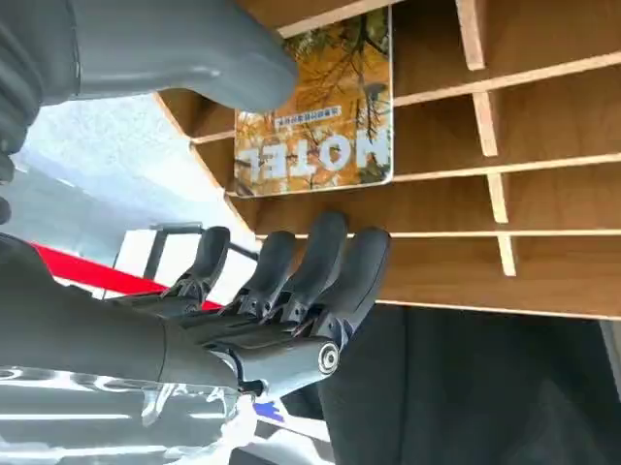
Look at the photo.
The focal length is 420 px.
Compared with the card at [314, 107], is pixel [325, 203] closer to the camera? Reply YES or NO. NO.
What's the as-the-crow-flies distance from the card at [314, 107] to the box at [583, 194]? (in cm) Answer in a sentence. The card at [314, 107] and the box at [583, 194] sit about 8.7 cm from each other.
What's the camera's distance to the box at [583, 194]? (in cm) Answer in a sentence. The box at [583, 194] appears at a camera distance of 13.1 cm.
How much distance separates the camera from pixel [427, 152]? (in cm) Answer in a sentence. The range from the camera to pixel [427, 152] is 13.7 cm.
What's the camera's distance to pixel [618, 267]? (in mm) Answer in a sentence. The distance from the camera to pixel [618, 267] is 143 mm.
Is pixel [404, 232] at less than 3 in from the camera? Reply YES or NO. NO.
